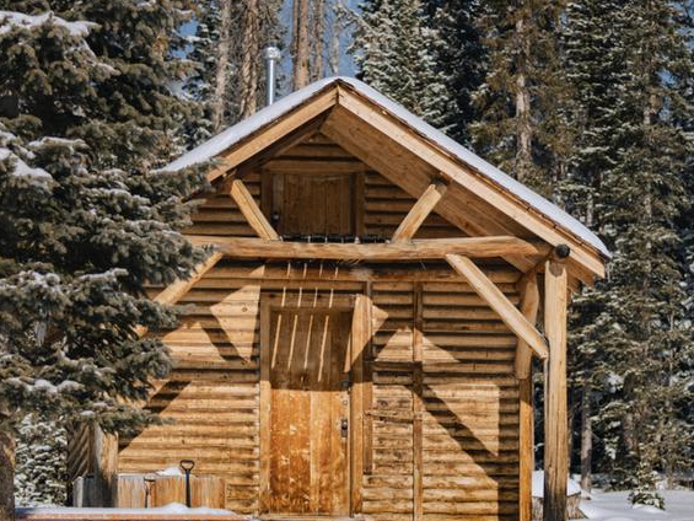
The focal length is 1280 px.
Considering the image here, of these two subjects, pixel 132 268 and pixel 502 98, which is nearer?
pixel 132 268

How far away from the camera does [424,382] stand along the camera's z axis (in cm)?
1626

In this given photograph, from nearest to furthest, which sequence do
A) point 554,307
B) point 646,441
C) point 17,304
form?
point 17,304 → point 554,307 → point 646,441

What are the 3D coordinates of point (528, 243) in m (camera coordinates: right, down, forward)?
(2.05, -0.19, 14.48)

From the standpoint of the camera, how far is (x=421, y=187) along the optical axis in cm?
1600

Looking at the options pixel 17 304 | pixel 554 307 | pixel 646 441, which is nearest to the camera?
pixel 17 304

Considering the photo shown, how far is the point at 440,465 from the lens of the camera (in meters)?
16.2

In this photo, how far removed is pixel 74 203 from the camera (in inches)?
401

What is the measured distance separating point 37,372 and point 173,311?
1.25 m

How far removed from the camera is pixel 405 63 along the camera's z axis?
4277cm

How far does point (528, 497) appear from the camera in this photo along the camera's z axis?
52.4 ft

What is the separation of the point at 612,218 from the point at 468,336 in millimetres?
21215

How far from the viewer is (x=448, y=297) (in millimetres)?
16439

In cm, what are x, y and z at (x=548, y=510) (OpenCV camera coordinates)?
(219, 272, 1390)

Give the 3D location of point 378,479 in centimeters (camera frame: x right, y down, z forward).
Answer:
(40, 277, 1609)

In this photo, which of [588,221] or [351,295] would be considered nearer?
[351,295]

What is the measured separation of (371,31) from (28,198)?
1341 inches

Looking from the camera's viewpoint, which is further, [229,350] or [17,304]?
[229,350]

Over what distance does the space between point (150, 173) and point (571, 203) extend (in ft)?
102

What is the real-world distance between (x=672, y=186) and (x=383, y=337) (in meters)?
23.2

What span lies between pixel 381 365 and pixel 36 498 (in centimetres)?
2120

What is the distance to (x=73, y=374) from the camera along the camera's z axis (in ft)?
32.5

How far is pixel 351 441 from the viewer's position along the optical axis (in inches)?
637
